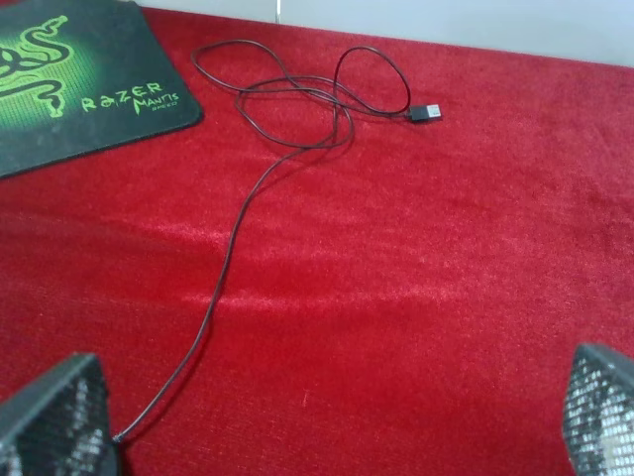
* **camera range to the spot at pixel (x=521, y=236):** 48.4 cm
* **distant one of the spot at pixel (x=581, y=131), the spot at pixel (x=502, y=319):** the spot at pixel (x=581, y=131)
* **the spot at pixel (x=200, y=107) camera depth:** 55.4 cm
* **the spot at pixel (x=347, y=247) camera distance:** 46.5 cm
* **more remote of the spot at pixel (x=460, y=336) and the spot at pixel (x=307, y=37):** the spot at pixel (x=307, y=37)
